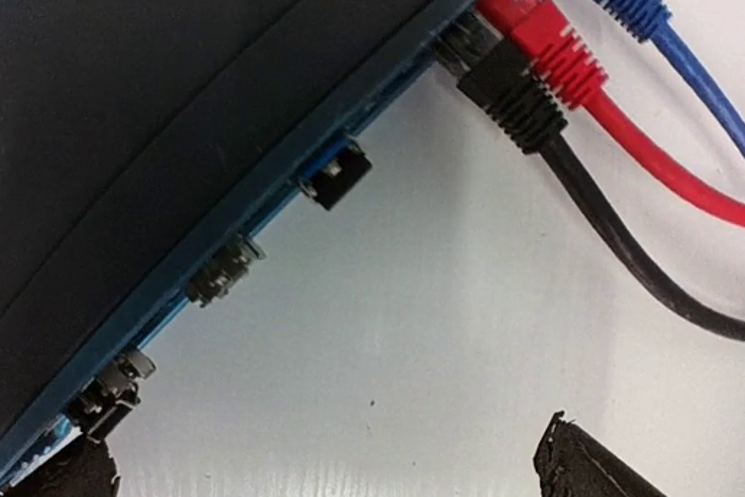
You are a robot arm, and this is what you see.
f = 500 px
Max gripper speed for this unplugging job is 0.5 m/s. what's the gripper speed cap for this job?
The gripper speed is capped at 0.5 m/s.

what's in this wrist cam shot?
A dark device with a blue edge and metal connectors along one side, with black, red and blue cables at the top right on a pale surface.

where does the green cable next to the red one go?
No green cable there; the ones beside the red are black and blue.

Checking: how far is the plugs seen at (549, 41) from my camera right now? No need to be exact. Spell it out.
nine centimetres

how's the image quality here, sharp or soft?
It's a bit soft and grainy, with fine detail on the connectors blurred.

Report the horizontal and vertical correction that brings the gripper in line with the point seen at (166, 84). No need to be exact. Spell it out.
left by three centimetres and up by seven centimetres

